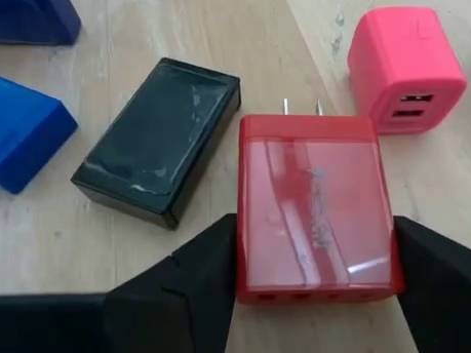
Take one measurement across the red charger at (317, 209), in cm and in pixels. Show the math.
Real size ~ 4.2 cm
Edge pixels: (238, 209), (389, 209)
Apparent size = 389 - 238 = 151 px
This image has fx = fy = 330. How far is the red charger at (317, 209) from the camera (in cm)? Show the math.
Distance from the camera = focal length * real size / apparent size = 330 * 4.2 / 151 = 9.2 cm
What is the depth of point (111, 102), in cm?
13.8
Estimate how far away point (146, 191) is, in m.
0.10
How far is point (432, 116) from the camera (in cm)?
12.9
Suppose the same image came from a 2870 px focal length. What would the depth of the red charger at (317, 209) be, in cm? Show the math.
Distance from the camera = focal length * real size / apparent size = 2870 * 4.2 / 151 = 79.8 cm
